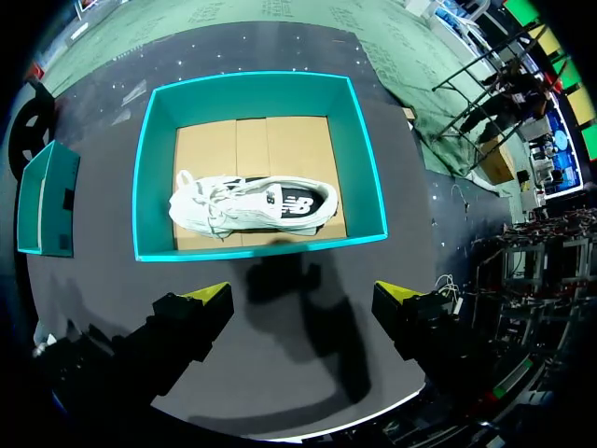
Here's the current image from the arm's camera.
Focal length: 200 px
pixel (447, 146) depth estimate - 62.3 inches.
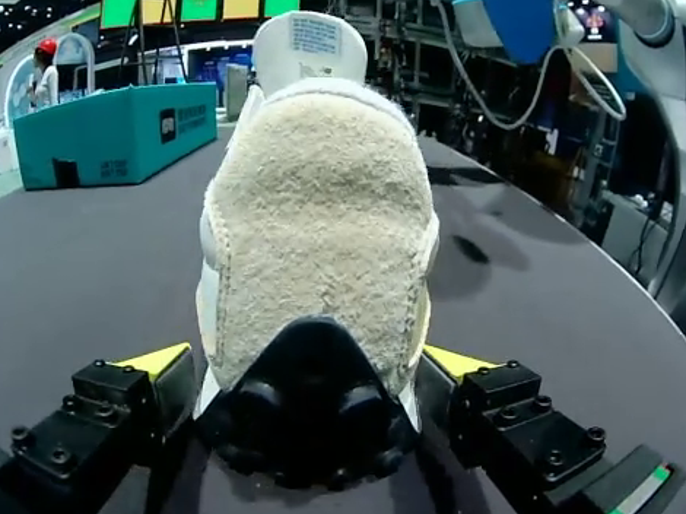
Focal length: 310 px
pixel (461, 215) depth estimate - 13.3 inches.
